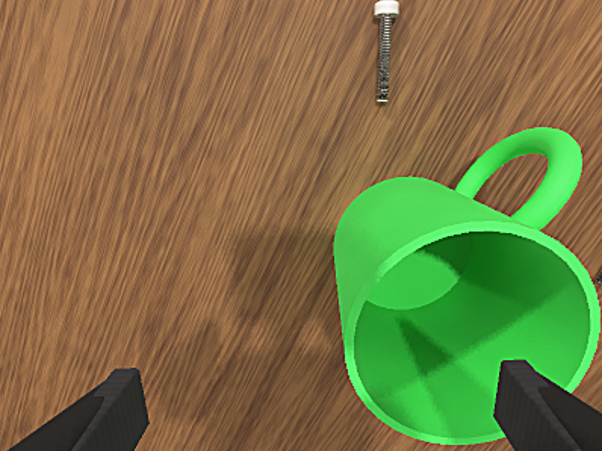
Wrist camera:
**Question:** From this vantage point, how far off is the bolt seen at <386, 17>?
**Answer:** 20.2 cm

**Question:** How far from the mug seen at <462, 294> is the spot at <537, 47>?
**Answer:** 13.1 cm

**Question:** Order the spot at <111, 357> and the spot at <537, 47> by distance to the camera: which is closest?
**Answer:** the spot at <537, 47>

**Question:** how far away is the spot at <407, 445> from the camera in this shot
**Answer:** 26.8 cm

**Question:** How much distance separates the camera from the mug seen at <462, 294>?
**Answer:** 22.2 cm

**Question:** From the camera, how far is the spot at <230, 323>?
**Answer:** 25.1 cm

